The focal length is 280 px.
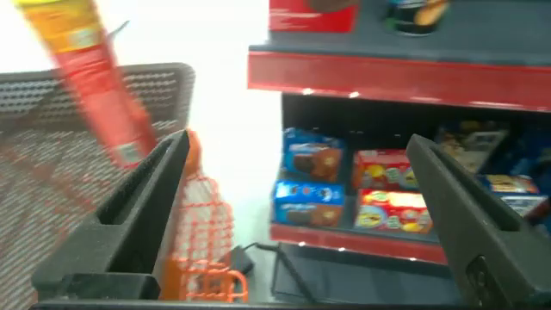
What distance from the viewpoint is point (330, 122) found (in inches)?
25.95

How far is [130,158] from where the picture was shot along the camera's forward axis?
351mm

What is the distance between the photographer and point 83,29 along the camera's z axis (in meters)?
0.248

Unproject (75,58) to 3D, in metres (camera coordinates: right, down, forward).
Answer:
(-0.183, -0.092, 0.255)

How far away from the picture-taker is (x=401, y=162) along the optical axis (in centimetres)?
57.5

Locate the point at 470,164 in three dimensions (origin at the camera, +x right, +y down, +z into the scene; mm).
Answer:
(421, 11, 602)

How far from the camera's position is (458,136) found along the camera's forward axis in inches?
21.85

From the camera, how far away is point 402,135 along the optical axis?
642mm

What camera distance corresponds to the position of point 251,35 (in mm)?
298

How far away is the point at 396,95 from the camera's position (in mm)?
289

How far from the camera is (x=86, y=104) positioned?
288 millimetres

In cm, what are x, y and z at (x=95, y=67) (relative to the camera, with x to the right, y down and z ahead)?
(-17.3, -8.8, 27.0)
